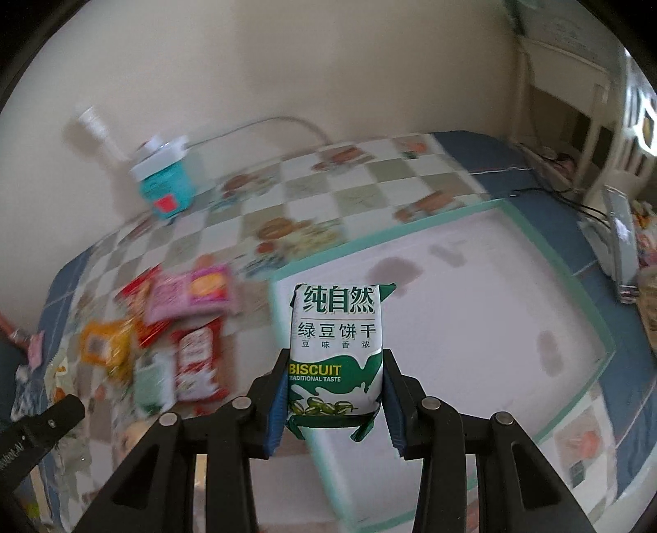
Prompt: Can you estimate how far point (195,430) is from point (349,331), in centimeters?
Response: 7.3 centimetres

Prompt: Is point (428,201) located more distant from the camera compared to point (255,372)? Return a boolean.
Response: True

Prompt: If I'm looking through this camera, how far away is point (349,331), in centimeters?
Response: 10.6 centimetres

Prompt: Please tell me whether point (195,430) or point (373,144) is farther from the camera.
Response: Point (373,144)

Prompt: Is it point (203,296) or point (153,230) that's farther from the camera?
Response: Point (153,230)

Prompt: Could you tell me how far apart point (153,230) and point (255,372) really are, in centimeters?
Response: 35.7 centimetres

